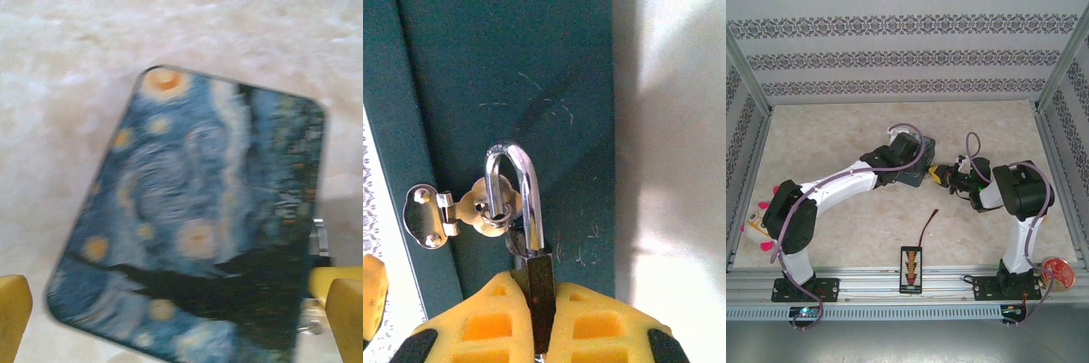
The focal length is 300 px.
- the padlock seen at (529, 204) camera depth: 8.5cm
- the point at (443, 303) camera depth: 10.8cm
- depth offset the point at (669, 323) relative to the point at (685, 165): 2.1cm
